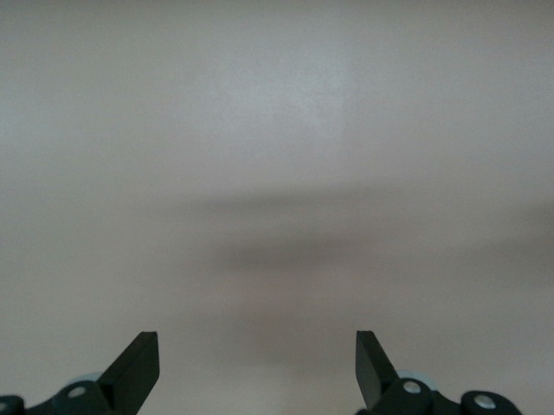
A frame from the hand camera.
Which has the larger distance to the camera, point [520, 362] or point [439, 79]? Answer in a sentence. Point [520, 362] is further away.
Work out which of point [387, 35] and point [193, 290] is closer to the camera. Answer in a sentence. Pretty sure it's point [387, 35].
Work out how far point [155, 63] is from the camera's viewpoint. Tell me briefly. Depth: 51.3 cm.
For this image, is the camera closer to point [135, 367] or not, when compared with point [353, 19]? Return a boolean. True
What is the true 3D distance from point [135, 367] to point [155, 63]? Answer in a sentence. My estimate is 50.0 cm.
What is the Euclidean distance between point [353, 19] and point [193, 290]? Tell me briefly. About 50.5 cm apart.
